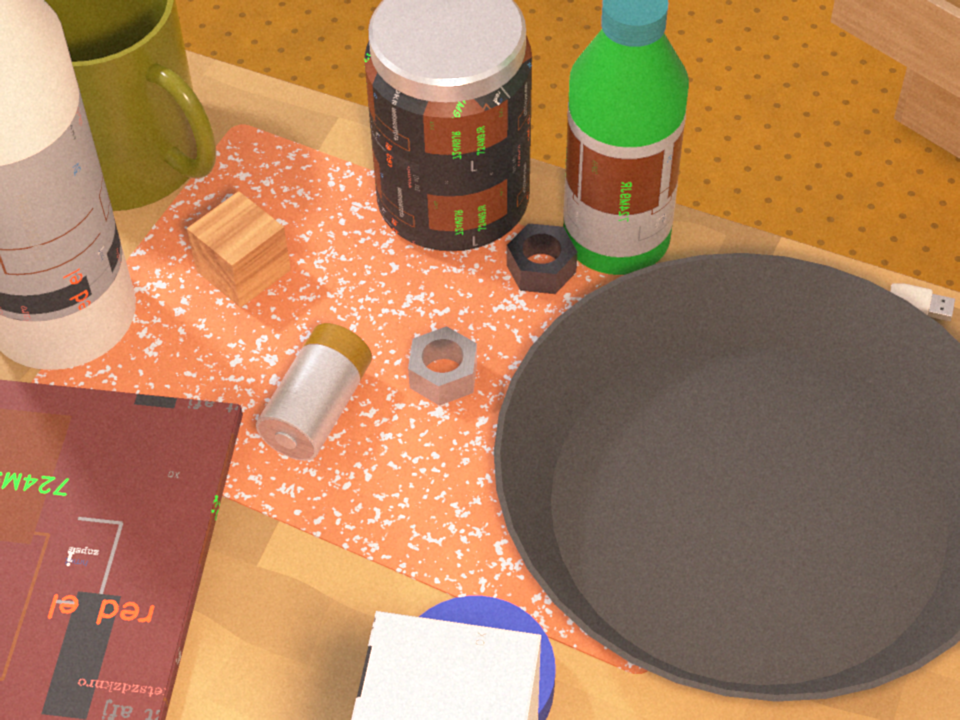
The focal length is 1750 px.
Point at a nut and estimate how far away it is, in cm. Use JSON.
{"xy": [545, 245], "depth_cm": 91.6}
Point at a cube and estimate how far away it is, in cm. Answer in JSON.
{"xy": [239, 249], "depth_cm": 88.1}
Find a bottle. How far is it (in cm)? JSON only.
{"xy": [624, 140], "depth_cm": 83.2}
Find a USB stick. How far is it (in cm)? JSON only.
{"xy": [926, 300], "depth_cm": 89.1}
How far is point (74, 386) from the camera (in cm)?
87.5
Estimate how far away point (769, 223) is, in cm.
217.3
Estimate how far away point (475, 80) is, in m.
0.824
